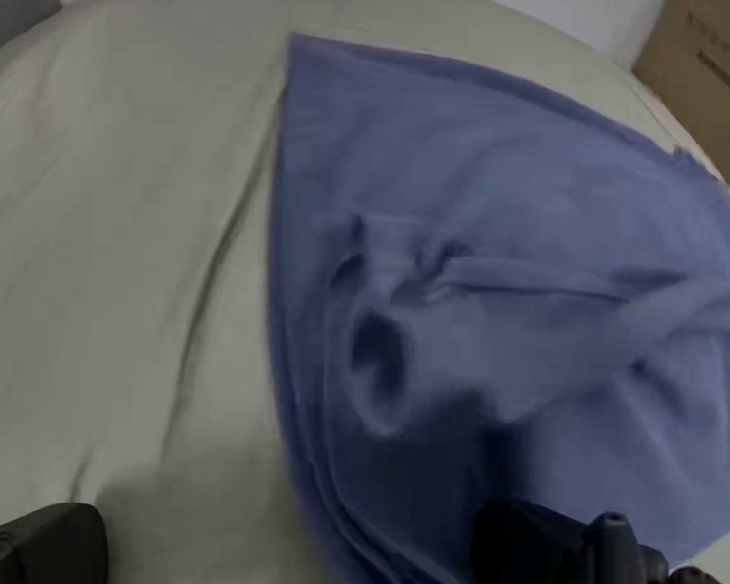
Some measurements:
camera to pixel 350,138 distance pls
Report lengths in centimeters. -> About 14.4 cm.
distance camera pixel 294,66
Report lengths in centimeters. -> About 17.8 cm.
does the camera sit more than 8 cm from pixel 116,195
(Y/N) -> Y.
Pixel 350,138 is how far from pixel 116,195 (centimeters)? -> About 9.8 cm.
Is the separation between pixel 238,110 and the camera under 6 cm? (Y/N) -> N.
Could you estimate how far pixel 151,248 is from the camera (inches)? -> About 4.0 in.
